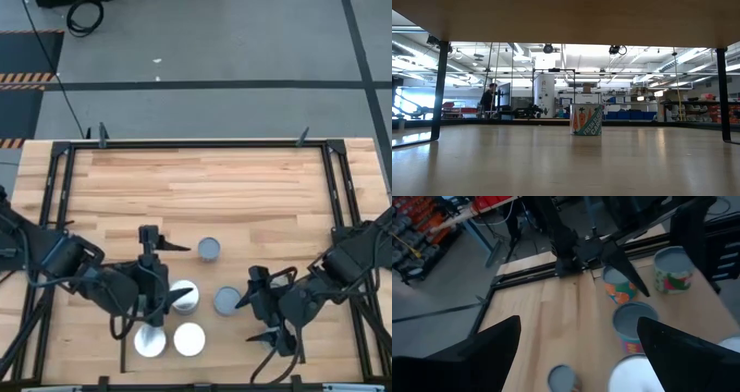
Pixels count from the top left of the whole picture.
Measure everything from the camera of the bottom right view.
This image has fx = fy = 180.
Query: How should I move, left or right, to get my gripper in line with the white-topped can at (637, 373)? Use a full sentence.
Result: Relative to the gripper, the white-topped can at (637, 373) is on the right.
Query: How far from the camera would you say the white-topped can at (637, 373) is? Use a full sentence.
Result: The estimated depth of the white-topped can at (637, 373) from the camera is 0.172 meters.
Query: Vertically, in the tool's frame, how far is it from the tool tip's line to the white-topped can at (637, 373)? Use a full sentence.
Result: The TCP, moving up or down in the tool frame to center on the white-topped can at (637, 373), needs to go 0.075 meters down.
